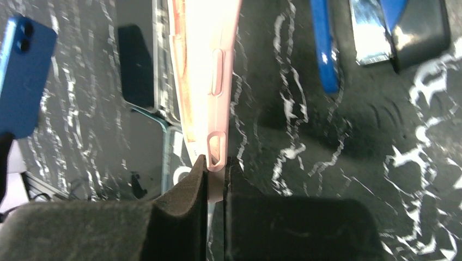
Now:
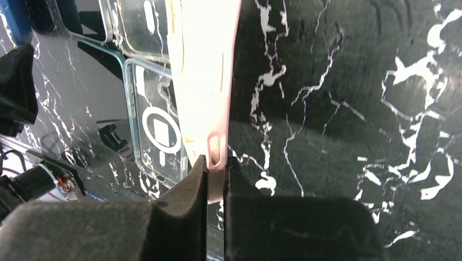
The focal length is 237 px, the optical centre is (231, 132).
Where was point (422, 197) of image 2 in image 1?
out of view
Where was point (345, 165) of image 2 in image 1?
hidden
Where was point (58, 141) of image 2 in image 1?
[88, 188]
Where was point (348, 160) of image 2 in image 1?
hidden
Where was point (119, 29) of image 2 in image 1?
[167, 103]
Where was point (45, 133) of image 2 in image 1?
[77, 179]
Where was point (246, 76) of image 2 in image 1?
[271, 149]
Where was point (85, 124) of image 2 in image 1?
[118, 175]
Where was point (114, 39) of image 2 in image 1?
[161, 110]
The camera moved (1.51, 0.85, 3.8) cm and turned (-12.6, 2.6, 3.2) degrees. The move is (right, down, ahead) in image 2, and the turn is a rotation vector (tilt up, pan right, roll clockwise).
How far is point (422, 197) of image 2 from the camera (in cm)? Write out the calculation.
Match in image 1: out of view, so can't triangulate
Depth ≈ 15.7 cm
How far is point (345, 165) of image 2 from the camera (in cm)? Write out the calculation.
Match in image 1: hidden, so can't triangulate
Depth ≈ 17.3 cm
